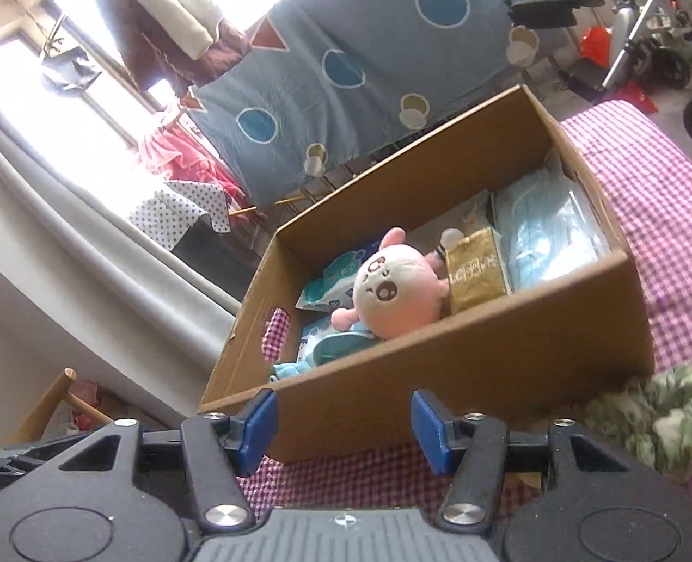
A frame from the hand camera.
[request] What is the distance between the camera and the box at pixel x=458, y=365?
[reply] 0.225 m
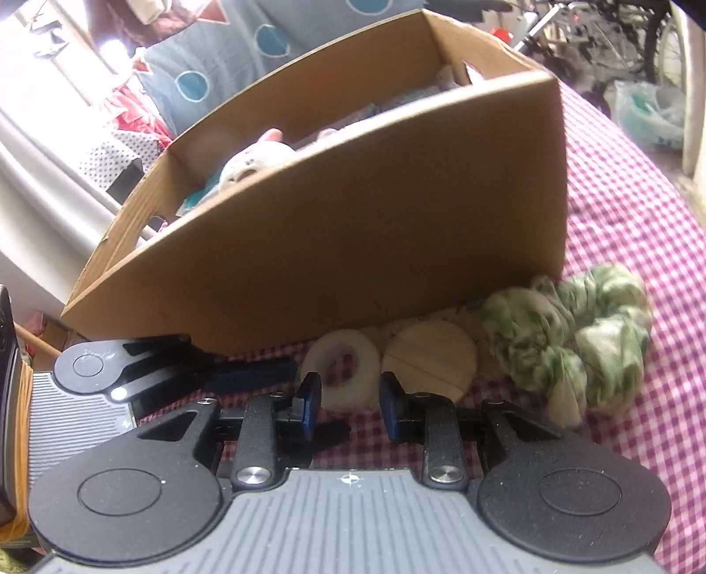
[request] What is the distance between the camera and the checked table at pixel x=618, y=212?
[reply] 0.154 m
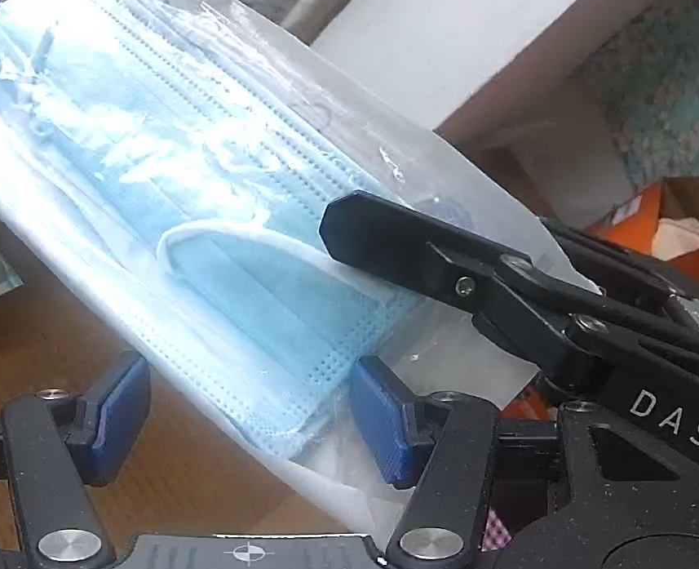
[request] What is the distance between the camera and the surface at x=2, y=293?
[reply] 0.215 m
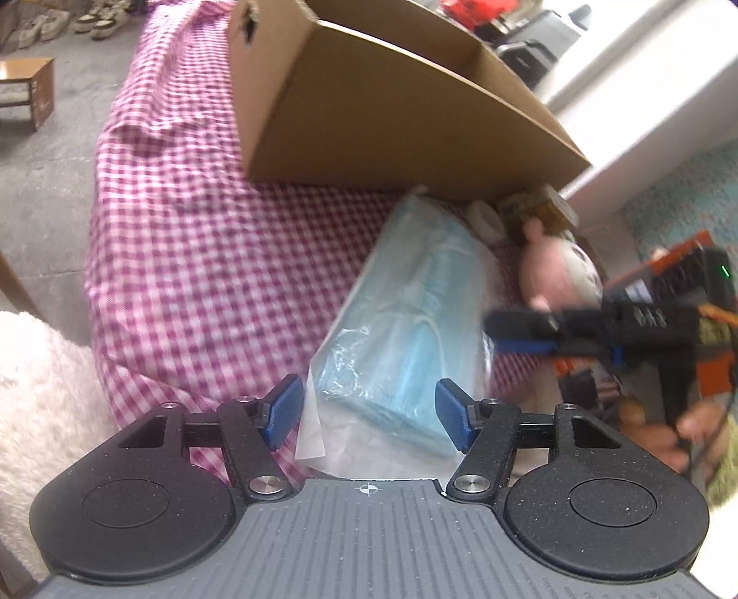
[request] What is the distance between the camera and the pink checked cloth at pixel x=193, y=257?
[reply] 0.159 m
